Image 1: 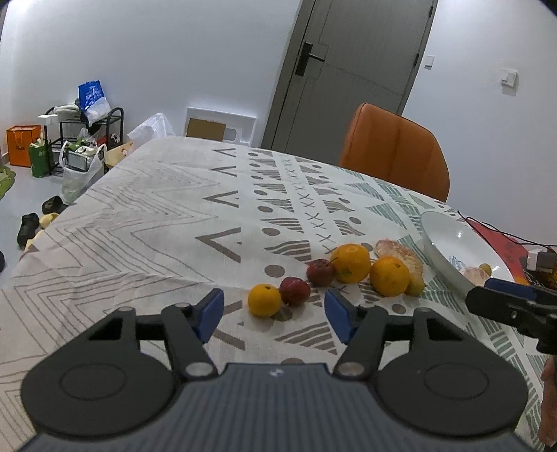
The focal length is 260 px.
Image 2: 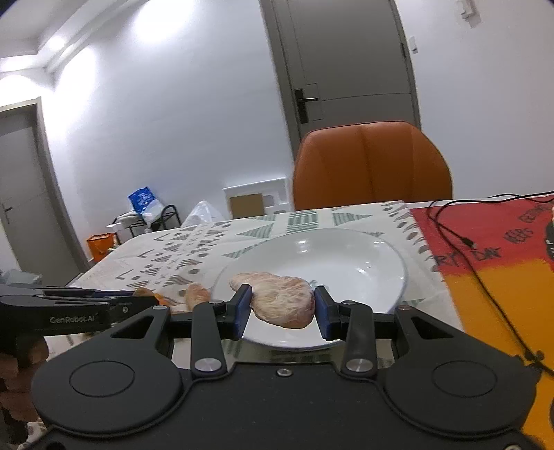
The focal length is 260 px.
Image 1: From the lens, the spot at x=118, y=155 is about 135.1 centimetres away.
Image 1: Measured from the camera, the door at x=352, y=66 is 136.9 centimetres away.
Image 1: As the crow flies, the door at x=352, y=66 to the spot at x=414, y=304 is 164.4 centimetres.
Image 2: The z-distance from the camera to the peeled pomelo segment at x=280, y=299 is 12.3 centimetres.
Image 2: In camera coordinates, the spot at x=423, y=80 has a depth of 119.9 centimetres.
